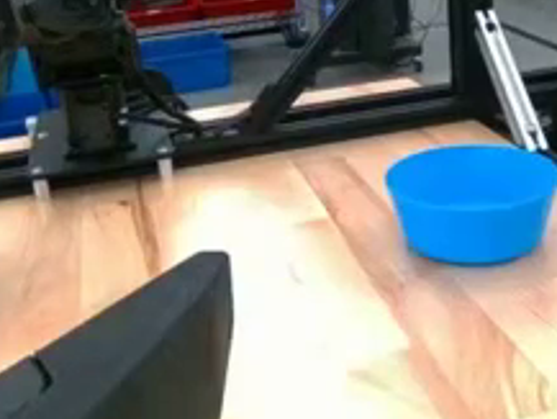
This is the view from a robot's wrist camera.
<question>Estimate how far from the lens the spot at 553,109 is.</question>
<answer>Depth: 34.6in.</answer>
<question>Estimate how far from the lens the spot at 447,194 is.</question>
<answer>Depth: 25.8in.</answer>
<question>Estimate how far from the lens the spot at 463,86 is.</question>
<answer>Depth: 33.7in.</answer>
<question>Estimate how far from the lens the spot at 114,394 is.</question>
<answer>Depth: 2.8in.</answer>
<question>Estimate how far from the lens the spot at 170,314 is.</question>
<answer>Depth: 3.4in.</answer>
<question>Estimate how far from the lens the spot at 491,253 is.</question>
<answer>Depth: 22.3in.</answer>
